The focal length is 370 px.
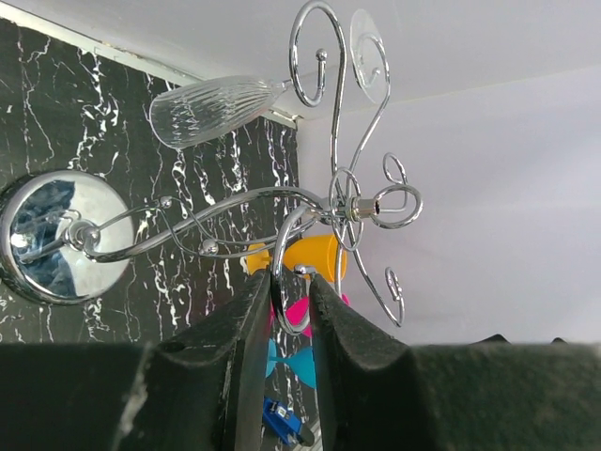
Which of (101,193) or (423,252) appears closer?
(101,193)

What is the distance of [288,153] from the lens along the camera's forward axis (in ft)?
2.764

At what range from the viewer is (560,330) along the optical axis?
67.1 centimetres

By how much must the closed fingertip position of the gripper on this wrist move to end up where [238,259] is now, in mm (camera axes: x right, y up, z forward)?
(-97, -37, 506)

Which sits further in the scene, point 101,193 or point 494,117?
point 494,117

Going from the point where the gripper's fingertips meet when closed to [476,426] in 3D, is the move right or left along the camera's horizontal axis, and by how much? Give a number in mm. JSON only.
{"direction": "right", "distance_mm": 16}

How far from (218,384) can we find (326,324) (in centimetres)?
4.4

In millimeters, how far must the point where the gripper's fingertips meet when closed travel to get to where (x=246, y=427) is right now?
76

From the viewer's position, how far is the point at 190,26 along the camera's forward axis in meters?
0.467

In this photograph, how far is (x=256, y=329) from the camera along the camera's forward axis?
0.092 meters

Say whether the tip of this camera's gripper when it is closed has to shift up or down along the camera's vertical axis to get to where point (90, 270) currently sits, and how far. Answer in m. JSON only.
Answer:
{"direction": "down", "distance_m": 0.026}

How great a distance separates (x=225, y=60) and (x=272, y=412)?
0.619 metres

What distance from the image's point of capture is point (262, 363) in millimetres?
108

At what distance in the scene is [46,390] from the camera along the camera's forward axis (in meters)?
0.031

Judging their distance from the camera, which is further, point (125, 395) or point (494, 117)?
point (494, 117)

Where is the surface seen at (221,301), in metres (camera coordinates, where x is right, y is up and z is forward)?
(-0.120, -0.121, 0.610)

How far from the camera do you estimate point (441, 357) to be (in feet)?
0.107

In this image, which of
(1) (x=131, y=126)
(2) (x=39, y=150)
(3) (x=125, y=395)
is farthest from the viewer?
(1) (x=131, y=126)

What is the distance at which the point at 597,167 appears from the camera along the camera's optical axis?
25.25 inches

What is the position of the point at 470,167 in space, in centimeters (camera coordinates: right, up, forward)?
(35.9, 12.3, 74.5)

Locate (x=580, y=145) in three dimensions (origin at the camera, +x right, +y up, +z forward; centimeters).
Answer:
(51.7, 14.9, 65.4)

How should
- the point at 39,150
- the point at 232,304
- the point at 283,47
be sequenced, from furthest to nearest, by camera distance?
the point at 283,47
the point at 39,150
the point at 232,304

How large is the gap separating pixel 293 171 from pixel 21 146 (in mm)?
567

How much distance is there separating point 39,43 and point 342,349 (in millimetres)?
470

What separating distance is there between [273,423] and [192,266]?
36.4 cm

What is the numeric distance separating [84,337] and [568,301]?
0.777 m

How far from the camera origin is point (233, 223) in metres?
0.650
